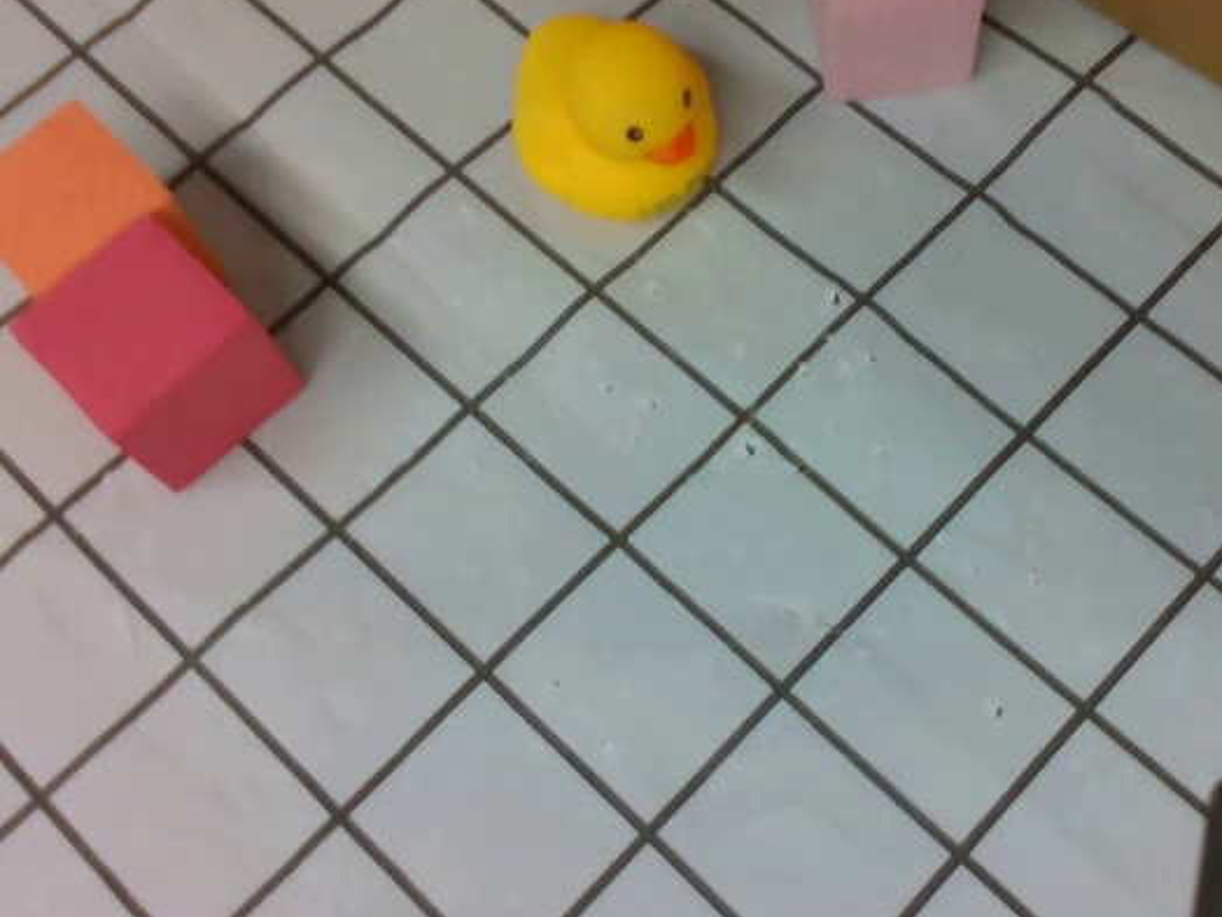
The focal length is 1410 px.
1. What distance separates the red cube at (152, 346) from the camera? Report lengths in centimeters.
28.7 centimeters
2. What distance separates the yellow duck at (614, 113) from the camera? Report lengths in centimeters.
30.2 centimeters
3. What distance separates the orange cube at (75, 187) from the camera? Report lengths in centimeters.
30.1 centimeters
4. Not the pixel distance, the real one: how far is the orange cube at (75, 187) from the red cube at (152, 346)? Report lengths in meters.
0.044 meters
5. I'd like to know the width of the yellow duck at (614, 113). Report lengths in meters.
0.047 meters
